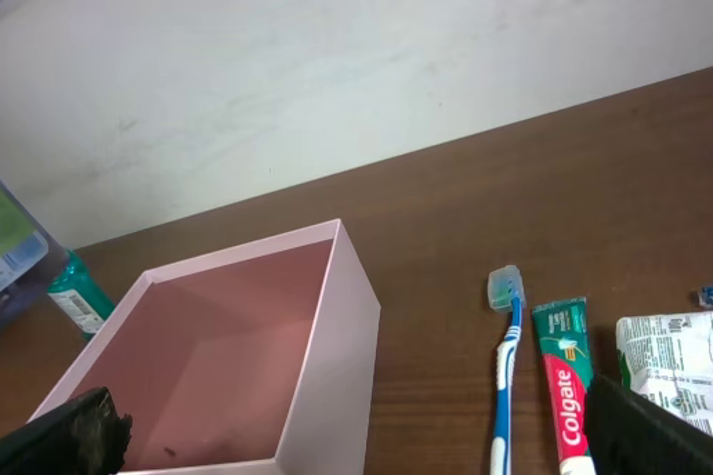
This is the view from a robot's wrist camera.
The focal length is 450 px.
Input: how much distance between gripper fingers and the bottle @ (76, 294)
(1) 1193 millimetres
(2) 421 millimetres
(3) 709 millimetres
(4) 2010 millimetres
Output: 2
Input: Distance of the blue toothbrush @ (506, 282) from the gripper fingertips?
(1) 265 millimetres
(2) 64 millimetres
(3) 131 millimetres
(4) 539 millimetres
Output: 1
Input: left shift needed to align gripper with the container @ (230, 354)?
(1) Yes
(2) No
Output: 1
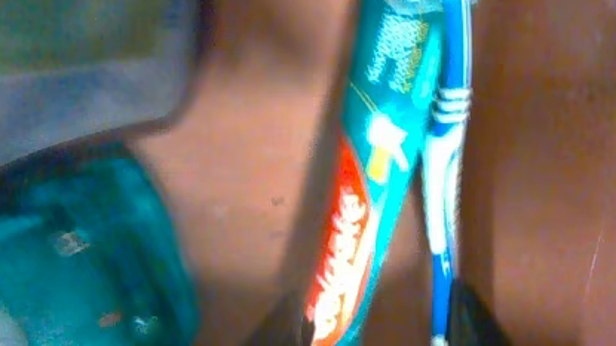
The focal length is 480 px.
Input: how much distance between gripper fingers and the toothpaste tube @ (398, 42)
(1) 74 millimetres
(2) 154 millimetres
(3) 36 millimetres
(4) 17 millimetres
Output: 1
Input: Distance of the teal Listerine bottle @ (42, 318) from the gripper fingertips?
(1) 20 millimetres
(2) 83 millimetres
(3) 52 millimetres
(4) 33 millimetres
Output: 2
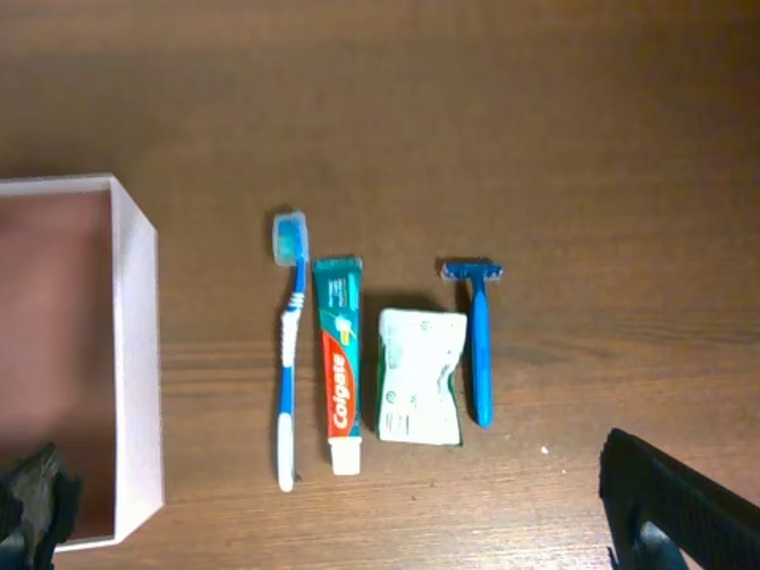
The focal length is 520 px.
Input: how much distance between gripper fingers and the blue toothbrush @ (288, 222)
(1) 152 millimetres
(2) 284 millimetres
Output: 2
Input: Distance of the toothpaste tube @ (338, 271) from the gripper fingertips?
(1) 545 millimetres
(2) 387 millimetres
(3) 275 millimetres
(4) 768 millimetres
Output: 3
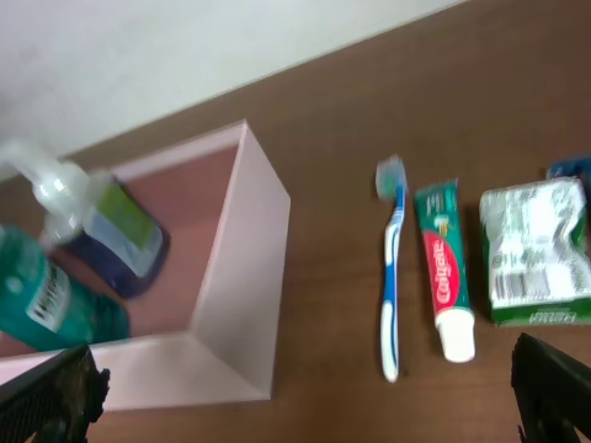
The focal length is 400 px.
Input: how much distance between gripper fingers and the toothpaste tube @ (436, 197)
(1) 240 millimetres
(2) 416 millimetres
(3) 721 millimetres
Output: 1
Input: Distance of the blue toothbrush @ (390, 172) from the gripper fingertips?
(1) 428 millimetres
(2) 268 millimetres
(3) 682 millimetres
Output: 2
